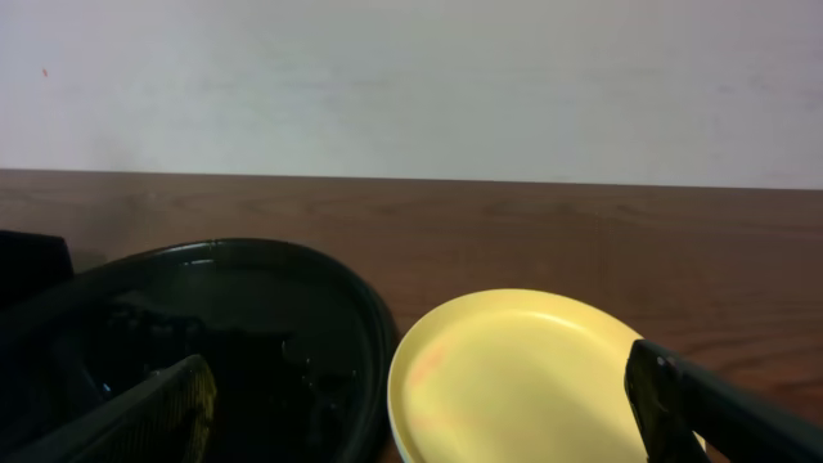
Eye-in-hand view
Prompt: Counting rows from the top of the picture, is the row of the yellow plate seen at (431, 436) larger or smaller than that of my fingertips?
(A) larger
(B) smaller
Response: A

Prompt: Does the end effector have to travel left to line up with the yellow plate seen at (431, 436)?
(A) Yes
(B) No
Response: B

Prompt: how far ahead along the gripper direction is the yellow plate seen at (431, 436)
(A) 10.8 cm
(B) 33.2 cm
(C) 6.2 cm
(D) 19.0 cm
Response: A

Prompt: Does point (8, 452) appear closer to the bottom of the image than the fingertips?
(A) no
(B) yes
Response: B

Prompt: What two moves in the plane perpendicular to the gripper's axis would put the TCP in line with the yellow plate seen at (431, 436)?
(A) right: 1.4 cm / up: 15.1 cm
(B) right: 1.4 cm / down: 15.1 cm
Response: B

